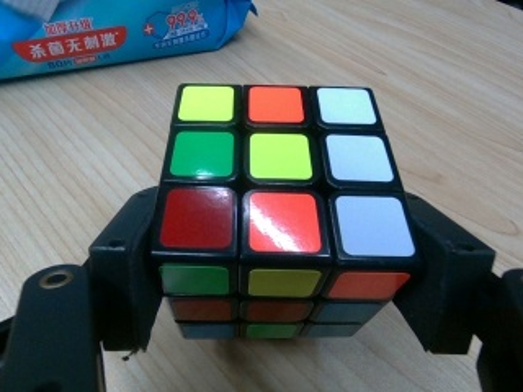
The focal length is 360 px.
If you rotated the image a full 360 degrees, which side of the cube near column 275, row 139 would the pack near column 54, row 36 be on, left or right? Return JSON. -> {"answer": "left"}
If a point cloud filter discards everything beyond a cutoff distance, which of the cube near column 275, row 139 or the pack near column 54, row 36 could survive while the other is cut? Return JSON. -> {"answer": "the cube"}
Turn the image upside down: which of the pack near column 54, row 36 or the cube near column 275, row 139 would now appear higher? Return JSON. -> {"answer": "the cube"}
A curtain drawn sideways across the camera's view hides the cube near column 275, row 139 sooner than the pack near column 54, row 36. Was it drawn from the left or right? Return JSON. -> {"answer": "right"}
